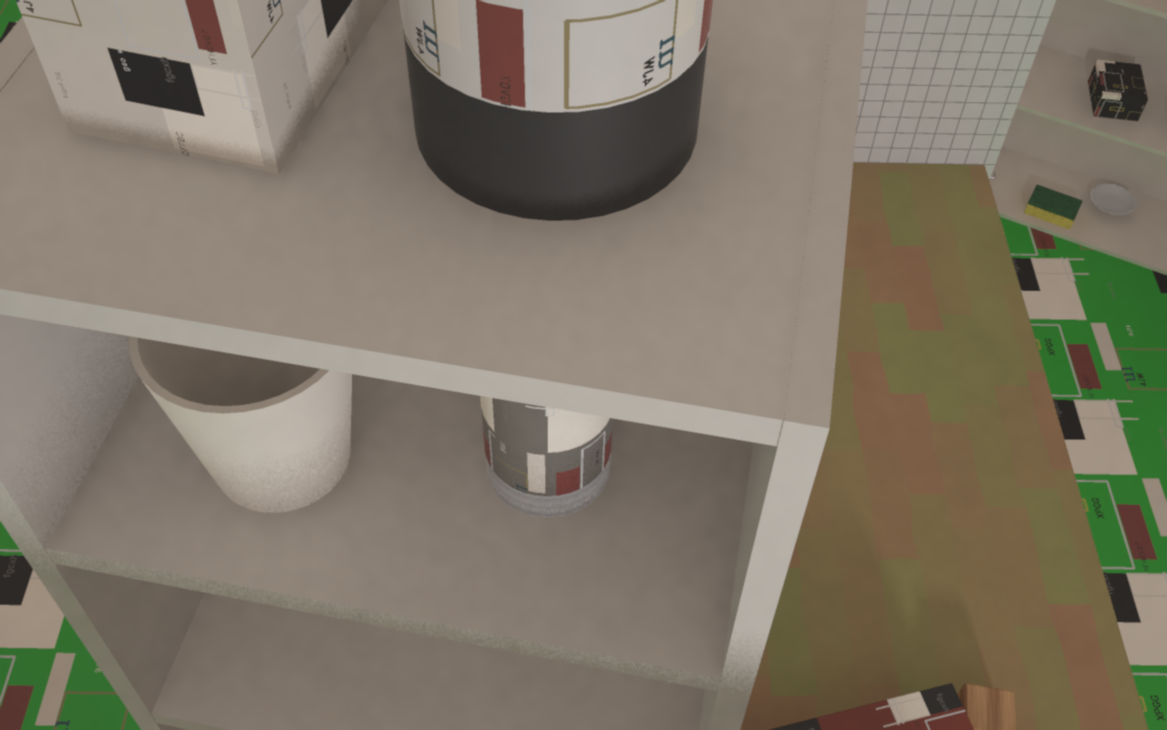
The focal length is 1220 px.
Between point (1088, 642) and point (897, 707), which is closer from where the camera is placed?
point (897, 707)

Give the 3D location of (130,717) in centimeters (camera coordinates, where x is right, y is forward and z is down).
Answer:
(-64.3, 173.8, 50.1)

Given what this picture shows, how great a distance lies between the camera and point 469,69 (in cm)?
31.9

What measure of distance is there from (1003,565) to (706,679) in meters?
0.642

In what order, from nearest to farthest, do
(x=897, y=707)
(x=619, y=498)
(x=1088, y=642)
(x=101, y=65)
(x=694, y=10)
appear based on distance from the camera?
(x=694, y=10) → (x=101, y=65) → (x=619, y=498) → (x=897, y=707) → (x=1088, y=642)

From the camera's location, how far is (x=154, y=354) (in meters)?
0.432

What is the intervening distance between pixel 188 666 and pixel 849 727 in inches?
18.25

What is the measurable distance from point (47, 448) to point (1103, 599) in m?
0.828

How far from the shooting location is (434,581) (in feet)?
1.483

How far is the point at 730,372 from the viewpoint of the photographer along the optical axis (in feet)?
1.050

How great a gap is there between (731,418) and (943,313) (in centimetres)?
91.1

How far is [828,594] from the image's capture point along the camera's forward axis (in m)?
0.980

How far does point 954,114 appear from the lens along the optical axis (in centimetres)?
125.0

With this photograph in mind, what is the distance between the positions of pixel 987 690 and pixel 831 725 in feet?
0.436

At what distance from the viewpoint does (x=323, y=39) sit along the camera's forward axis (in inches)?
14.70

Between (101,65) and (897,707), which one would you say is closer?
(101,65)

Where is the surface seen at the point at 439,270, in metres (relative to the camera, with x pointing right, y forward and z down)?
(-0.040, 0.341, -0.026)

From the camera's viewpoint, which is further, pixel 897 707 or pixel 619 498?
pixel 897 707

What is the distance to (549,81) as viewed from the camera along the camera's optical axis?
0.315m

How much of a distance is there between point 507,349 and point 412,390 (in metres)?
0.191

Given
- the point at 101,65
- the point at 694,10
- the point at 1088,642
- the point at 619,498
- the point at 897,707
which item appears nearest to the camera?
the point at 694,10

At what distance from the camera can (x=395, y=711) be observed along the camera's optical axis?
58.0 centimetres

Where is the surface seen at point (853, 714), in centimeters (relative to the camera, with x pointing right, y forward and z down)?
(18.8, 85.1, 24.3)
